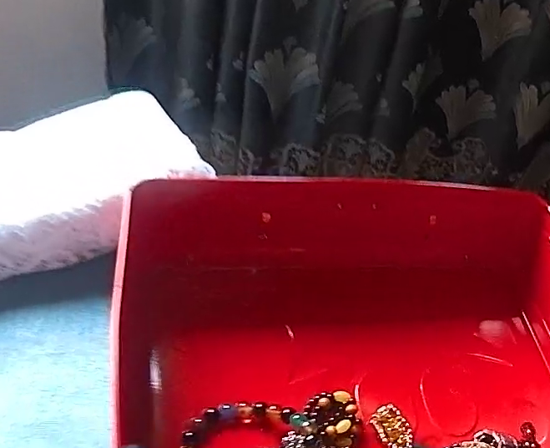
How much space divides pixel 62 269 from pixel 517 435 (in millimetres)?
282

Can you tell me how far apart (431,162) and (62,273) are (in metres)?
0.949

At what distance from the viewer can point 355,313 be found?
29.2 cm

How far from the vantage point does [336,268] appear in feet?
1.035

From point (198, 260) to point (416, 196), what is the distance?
0.131 meters

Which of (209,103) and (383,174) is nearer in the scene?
(209,103)

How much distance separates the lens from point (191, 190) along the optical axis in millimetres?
260

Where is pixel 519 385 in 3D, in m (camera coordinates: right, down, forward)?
(0.147, 0.091, 0.270)

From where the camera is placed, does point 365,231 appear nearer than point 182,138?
Yes

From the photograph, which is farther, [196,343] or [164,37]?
[164,37]

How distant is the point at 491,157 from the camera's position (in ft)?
3.332

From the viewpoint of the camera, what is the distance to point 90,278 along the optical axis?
0.938 feet

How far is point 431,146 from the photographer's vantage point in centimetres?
106.7

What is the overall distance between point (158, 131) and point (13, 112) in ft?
2.273

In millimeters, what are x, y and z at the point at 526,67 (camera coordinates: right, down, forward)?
(471, -318, 869)

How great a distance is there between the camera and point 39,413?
0.219 meters

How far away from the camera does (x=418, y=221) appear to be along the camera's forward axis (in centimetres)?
30.2

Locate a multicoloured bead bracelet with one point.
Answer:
(225, 435)
